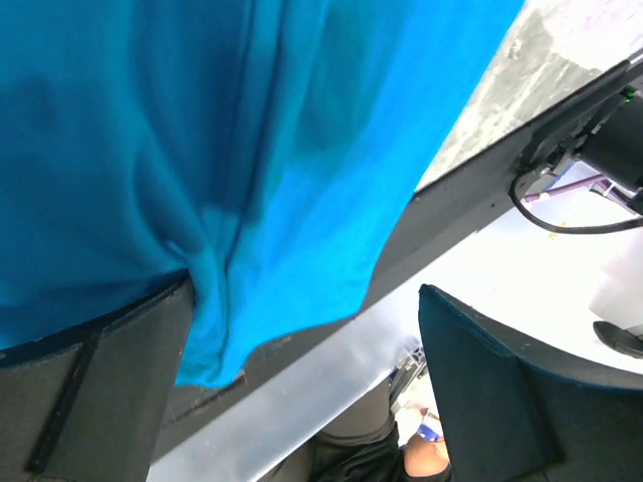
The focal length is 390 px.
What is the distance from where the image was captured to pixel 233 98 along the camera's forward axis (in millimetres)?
114

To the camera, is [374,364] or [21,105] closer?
[21,105]

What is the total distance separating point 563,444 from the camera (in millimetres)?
60

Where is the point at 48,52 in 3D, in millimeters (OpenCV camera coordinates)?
(-56, -39, 80)

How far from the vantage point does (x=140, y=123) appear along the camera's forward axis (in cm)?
10.2

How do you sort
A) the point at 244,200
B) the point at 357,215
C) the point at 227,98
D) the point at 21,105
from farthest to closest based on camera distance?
the point at 357,215
the point at 244,200
the point at 227,98
the point at 21,105

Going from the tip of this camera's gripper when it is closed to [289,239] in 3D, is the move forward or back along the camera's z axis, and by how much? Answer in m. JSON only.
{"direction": "forward", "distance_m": 0.029}

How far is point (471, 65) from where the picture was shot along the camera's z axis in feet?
0.562

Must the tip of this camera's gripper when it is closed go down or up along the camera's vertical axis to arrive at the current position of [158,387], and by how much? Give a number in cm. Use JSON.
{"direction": "down", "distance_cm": 2.6}

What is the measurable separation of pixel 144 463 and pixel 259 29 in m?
0.123

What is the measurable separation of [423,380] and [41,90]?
879mm

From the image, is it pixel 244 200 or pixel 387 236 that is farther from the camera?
pixel 387 236

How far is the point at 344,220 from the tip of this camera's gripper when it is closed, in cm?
5.8

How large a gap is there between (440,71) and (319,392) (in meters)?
0.373

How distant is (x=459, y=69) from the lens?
0.167 m

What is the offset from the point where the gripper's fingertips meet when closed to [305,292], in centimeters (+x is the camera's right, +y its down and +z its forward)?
(-0.2, 1.0, 7.0)

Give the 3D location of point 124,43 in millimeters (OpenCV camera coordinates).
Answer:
(-44, -45, 87)

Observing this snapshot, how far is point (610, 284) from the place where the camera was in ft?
2.471

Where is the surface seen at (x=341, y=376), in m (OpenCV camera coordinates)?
(0.024, 0.154, 0.456)

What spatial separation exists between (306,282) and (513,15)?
156 mm

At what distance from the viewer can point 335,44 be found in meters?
0.121

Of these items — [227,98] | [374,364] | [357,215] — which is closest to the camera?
[227,98]

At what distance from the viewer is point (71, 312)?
128 millimetres

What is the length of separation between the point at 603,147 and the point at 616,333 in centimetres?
57.1

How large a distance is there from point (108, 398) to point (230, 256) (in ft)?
0.236

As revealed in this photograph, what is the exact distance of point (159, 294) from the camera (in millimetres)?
123
